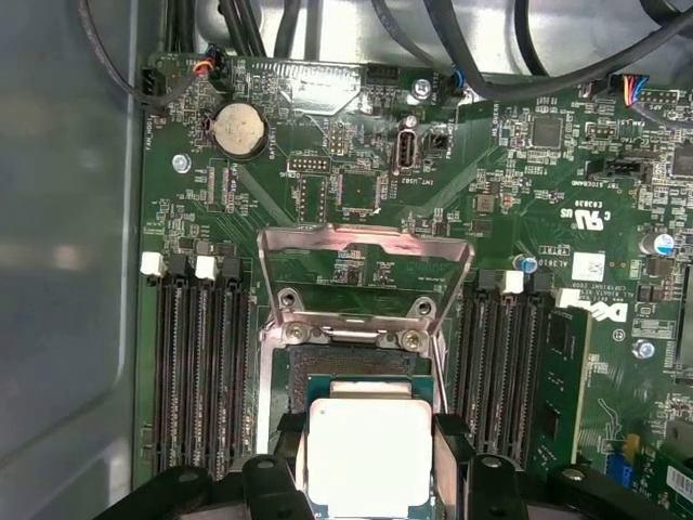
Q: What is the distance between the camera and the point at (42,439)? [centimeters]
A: Somewhere near 13.2 cm.
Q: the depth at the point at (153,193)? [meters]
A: Depth: 0.177 m.
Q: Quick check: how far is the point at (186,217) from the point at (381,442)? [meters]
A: They're about 0.117 m apart.
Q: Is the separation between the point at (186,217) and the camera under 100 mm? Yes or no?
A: No
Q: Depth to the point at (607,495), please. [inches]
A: Its depth is about 3.7 in.
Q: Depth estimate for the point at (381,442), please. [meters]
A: Depth: 0.143 m.
